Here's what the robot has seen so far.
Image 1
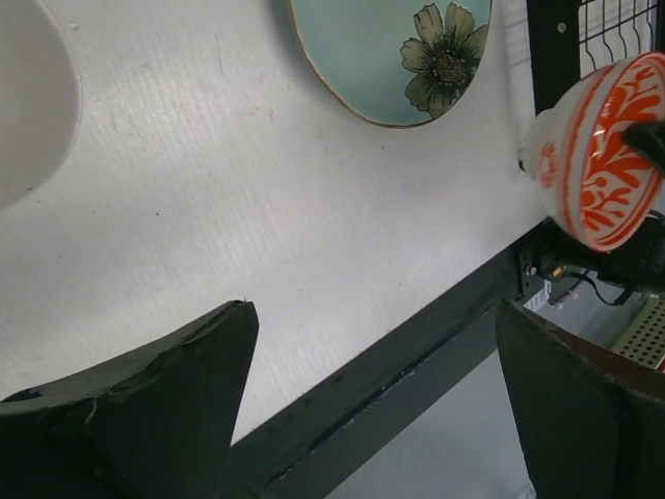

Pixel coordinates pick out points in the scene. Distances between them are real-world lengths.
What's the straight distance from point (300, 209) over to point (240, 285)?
2.9 inches

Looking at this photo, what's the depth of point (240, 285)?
13.6 inches

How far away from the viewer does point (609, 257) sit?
18.8 inches

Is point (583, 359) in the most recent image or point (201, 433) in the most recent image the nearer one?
point (583, 359) in the most recent image

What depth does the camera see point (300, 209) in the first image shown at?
14.0 inches

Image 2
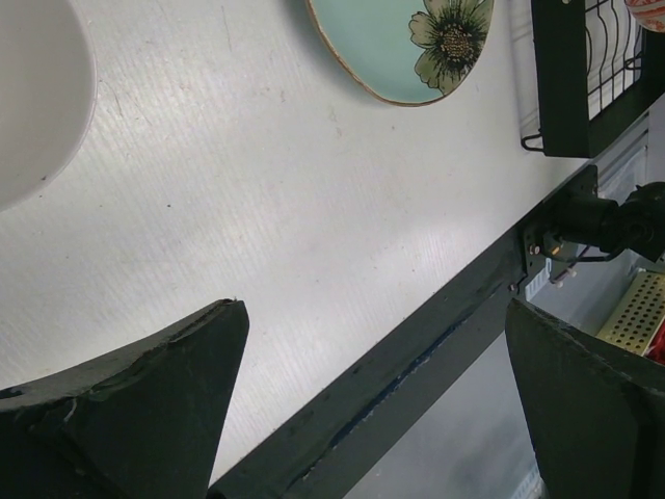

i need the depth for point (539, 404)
4.4 inches

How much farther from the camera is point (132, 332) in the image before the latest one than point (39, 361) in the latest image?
2.2 inches

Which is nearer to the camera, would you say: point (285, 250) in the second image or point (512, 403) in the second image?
point (285, 250) in the second image

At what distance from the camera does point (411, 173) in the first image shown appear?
16.1 inches

